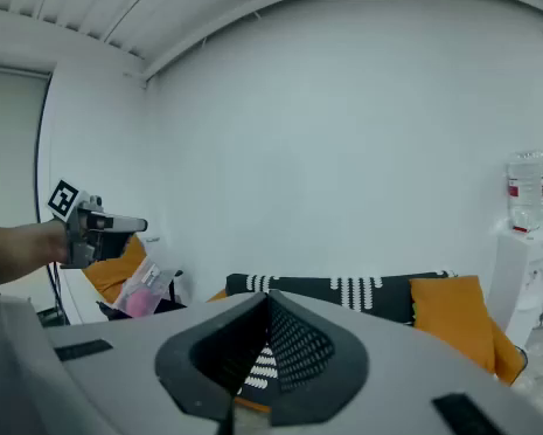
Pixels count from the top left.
1. distance camera the spot at (270,101)
No need to be exact.
1.1 metres
2. So how far away from us is the spot at (217,281) in this picture? No need to be exact.
1.5 metres
3. I'd like to know which is nearer the camera: the spot at (129,178) or the spot at (255,173).
the spot at (255,173)
4. What distance separates the spot at (339,221) from the camera? No need to be exact.
1.0 metres
